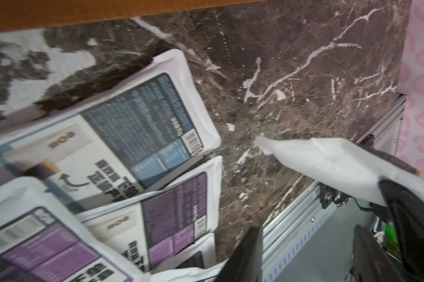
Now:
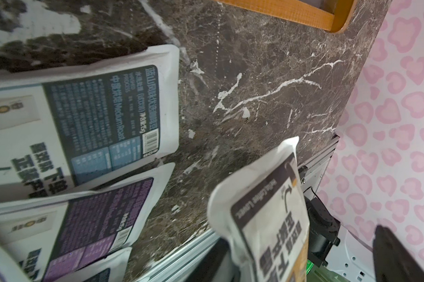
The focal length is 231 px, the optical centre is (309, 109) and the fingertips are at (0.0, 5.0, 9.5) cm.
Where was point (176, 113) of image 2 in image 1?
[205, 111]
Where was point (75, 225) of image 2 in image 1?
[154, 219]
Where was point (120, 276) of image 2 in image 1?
[212, 257]
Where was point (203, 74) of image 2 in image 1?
[220, 68]
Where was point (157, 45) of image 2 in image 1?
[161, 54]
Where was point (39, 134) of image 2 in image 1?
[97, 153]
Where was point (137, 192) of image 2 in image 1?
[197, 187]
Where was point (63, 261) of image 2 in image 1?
[159, 248]
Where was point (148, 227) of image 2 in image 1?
[224, 215]
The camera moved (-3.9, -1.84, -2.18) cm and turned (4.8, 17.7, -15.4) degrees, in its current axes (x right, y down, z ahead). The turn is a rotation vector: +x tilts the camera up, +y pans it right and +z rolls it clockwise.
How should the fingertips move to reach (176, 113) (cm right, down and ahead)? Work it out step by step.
Match in image 1: (205, 111)
Lens distortion: small
Without the rotation = (205, 111) rotated by (-4.8, -17.7, 15.4) degrees = (104, 88)
Shift in x = 104 - 176 = -72 px
Pixels from centre = 104 - 309 = -205 px
Depth = (focal length × move right - pixels from centre × move ahead) / shift = (231 × (-3.9) - (-205) × (-2.18)) / (-72) = (-900.9 - 446.9) / (-72) = -1347.8 / (-72) = 18.7 cm
Right of the camera = (x - centre x) × depth / focal length = (176 - 309) × 18.7 / 231 = -10.8 cm
Down from the camera = (y - centre y) × depth / focal length = (113 - 109) × 18.7 / 231 = 0.3 cm
From the fingertips = (right, down, depth) - fingertips = (-10.8, 0.3, 18.7) - (0.0, 5.0, 9.5) = (-10.8, -4.7, 9.2) cm
Would closing now pinch that exact spot? no
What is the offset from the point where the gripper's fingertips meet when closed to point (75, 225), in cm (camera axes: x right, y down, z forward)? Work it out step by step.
Match in image 1: (154, 219)
Lens distortion: small
Without the rotation = (154, 219) rotated by (-4.8, -17.7, 15.4) degrees = (-37, 213)
Shift in x = -37 - 75 = -112 px
Pixels from centre = -37 - 309 = -346 px
Depth = (focal length × move right - pixels from centre × move ahead) / shift = (231 × (-3.9) - (-346) × (-2.18)) / (-112) = (-900.9 - 754.28) / (-112) = -1655.18 / (-112) = 14.8 cm
Right of the camera ≈ -15.1 cm
Down from the camera ≈ 7.0 cm
From the fingertips = (right, down, depth) - fingertips = (-15.1, 7.0, 14.8) - (0.0, 5.0, 9.5) = (-15.1, 2.0, 5.3) cm
Would closing now pinch that exact spot? no
